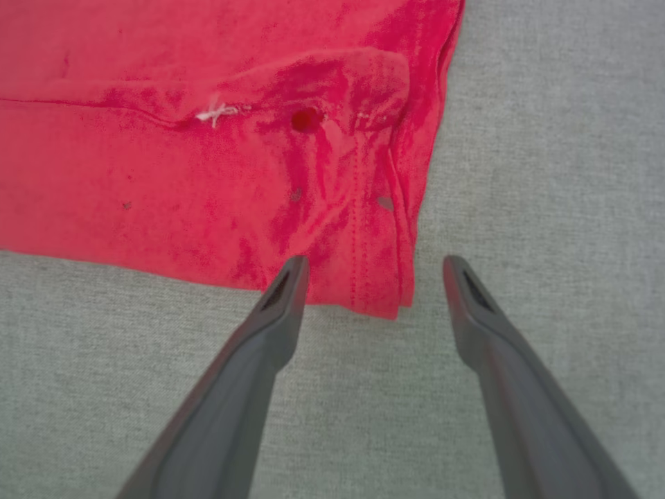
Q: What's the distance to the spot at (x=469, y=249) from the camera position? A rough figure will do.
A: About 14 centimeters.
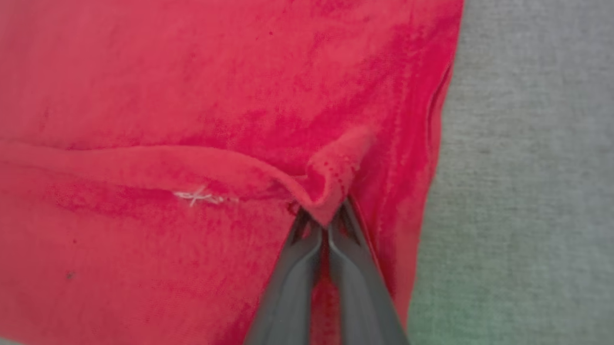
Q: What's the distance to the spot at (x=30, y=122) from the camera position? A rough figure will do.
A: About 14 centimeters.
